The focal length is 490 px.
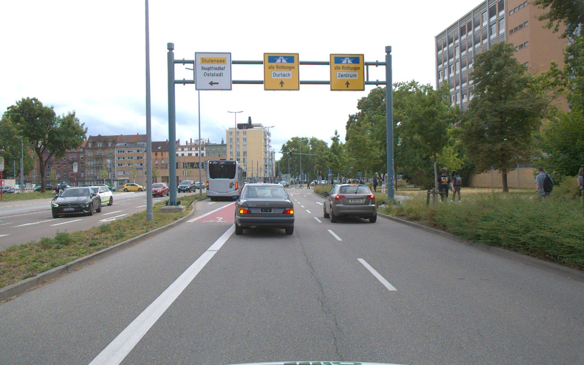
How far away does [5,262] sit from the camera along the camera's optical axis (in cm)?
890

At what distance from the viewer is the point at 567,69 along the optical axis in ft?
122

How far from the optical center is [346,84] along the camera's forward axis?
79.6 ft

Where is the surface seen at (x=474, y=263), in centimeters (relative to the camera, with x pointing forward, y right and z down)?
(903, 327, 148)

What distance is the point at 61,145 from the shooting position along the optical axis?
61.8m

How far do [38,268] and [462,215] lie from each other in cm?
969

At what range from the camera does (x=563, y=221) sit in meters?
8.35

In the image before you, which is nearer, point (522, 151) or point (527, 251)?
point (527, 251)

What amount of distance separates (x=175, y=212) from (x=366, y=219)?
29.4ft

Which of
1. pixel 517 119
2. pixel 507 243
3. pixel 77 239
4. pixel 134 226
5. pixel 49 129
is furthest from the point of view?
pixel 49 129

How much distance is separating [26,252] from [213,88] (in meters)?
14.9

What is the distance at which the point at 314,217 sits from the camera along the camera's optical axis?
20.8m

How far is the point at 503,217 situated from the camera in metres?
10.5

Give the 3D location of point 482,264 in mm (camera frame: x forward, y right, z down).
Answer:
(8975, 3392, 1474)

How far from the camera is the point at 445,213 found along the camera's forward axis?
13921 millimetres

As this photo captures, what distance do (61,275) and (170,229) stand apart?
7782mm

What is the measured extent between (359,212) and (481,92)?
87.6 feet

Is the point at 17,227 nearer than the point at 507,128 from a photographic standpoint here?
Yes

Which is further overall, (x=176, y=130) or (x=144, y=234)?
(x=176, y=130)

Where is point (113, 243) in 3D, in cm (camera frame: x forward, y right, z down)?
(1109, -413, 138)

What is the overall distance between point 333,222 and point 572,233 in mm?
10713

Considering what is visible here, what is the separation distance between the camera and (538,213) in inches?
361

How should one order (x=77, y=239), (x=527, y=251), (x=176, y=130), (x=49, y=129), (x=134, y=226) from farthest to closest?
(x=49, y=129), (x=176, y=130), (x=134, y=226), (x=77, y=239), (x=527, y=251)
